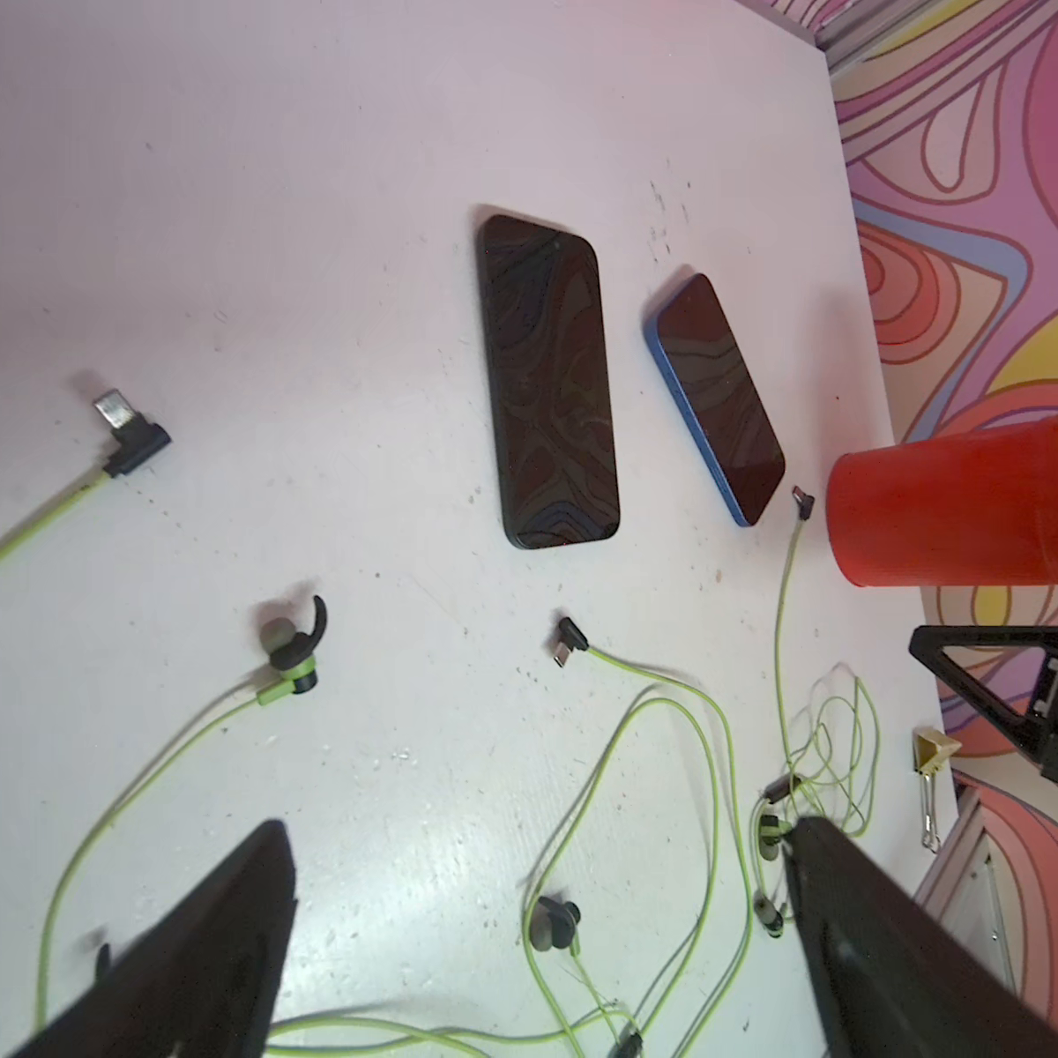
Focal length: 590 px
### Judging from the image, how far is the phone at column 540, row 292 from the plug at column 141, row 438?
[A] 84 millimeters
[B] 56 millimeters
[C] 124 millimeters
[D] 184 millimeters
D

